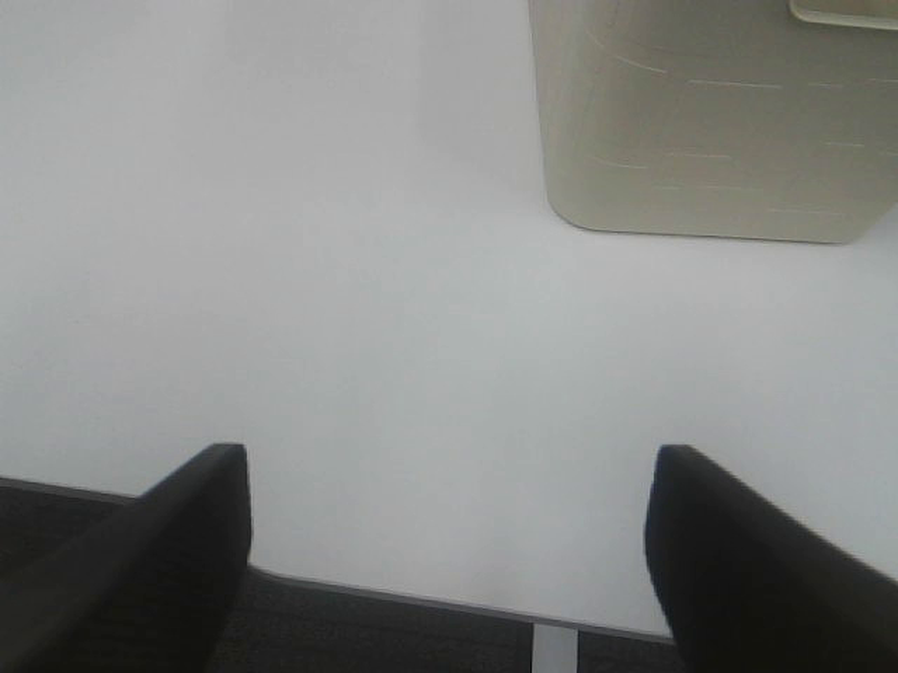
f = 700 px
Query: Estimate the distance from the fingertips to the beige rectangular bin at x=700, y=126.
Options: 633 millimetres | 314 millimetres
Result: 314 millimetres
